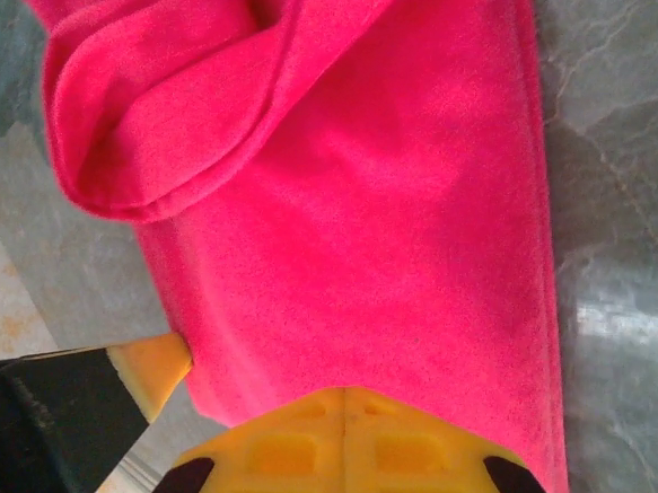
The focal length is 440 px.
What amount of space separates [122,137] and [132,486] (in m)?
0.630

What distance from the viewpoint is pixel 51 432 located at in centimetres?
15.7

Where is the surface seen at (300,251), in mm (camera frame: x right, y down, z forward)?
(-9, 1, 143)

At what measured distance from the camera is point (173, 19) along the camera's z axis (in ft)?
0.404

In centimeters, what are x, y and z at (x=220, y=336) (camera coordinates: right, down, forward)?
(-4.7, 3.9, 19.2)

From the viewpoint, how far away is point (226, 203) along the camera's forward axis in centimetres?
15.3

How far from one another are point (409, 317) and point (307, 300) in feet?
0.125

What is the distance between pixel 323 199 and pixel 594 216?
0.070 m

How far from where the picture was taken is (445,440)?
0.224 feet

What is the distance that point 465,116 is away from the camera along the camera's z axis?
97 mm

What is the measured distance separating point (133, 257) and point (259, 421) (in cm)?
21.8

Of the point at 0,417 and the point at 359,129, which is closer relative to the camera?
the point at 359,129

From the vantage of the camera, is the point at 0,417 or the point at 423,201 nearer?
the point at 423,201

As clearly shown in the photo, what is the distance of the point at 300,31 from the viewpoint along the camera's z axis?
0.323ft

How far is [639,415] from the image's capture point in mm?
102

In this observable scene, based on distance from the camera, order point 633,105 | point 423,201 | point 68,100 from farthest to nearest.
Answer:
point 68,100
point 423,201
point 633,105

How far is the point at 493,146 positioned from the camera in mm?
96

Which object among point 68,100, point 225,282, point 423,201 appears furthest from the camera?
point 225,282

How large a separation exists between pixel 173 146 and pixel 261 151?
3.0 cm

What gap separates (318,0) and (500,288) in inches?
3.09

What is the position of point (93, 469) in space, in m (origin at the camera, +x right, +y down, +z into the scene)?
(-0.086, 0.082, 0.165)

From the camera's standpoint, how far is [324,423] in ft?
0.244
